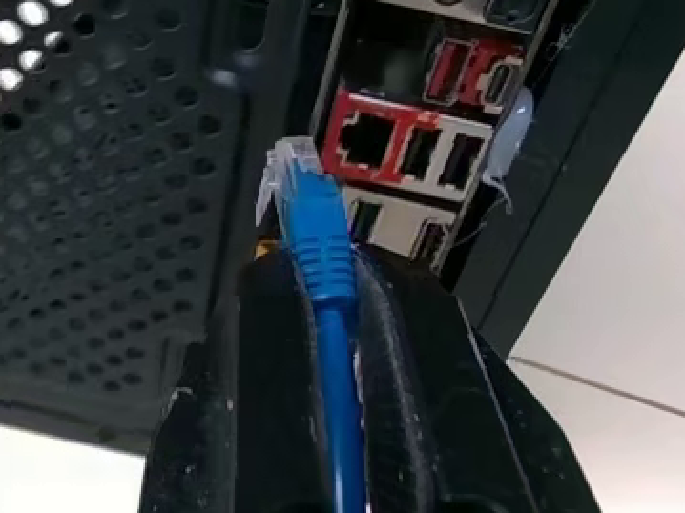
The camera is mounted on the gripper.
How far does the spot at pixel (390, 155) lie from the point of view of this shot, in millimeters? 161 millimeters
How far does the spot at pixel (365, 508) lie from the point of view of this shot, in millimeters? 71 millimeters
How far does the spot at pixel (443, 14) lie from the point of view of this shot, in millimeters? 140 millimeters
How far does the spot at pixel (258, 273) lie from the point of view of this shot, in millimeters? 84 millimeters
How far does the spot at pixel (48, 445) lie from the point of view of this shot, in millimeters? 223 millimeters
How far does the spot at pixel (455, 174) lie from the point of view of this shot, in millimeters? 165 millimeters
